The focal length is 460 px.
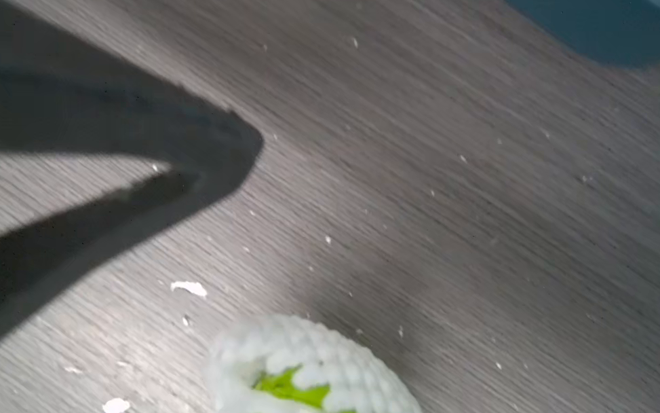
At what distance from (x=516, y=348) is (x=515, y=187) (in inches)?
2.55

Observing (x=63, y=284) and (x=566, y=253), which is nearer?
(x=63, y=284)

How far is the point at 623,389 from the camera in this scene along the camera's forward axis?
0.645 feet

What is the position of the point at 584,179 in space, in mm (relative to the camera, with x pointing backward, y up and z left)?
(-201, 10, -110)

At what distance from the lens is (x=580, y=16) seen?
6.72 inches

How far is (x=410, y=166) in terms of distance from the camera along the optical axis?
203 millimetres

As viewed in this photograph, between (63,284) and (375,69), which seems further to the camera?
(375,69)

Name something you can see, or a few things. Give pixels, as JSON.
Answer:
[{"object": "foam net", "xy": [321, 358]}]

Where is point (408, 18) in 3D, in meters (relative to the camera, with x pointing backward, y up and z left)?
(-0.206, 0.077, -0.034)

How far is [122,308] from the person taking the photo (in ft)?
0.660

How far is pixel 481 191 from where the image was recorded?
20.2 centimetres

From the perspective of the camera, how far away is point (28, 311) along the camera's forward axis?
0.071m

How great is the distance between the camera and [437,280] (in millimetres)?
200

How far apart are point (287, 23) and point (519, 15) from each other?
4.02 inches

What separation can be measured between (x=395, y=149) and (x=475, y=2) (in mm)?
70

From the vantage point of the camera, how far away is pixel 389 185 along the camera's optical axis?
0.664 feet

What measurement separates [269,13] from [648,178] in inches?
7.03
